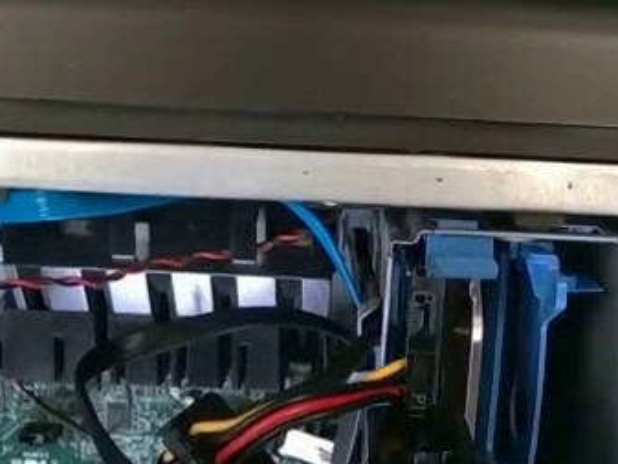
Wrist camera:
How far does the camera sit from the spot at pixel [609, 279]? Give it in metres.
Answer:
0.204m
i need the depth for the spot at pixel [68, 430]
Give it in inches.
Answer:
13.0in
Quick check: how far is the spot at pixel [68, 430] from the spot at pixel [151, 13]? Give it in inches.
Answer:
9.4in
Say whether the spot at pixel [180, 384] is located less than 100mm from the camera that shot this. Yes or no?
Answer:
no
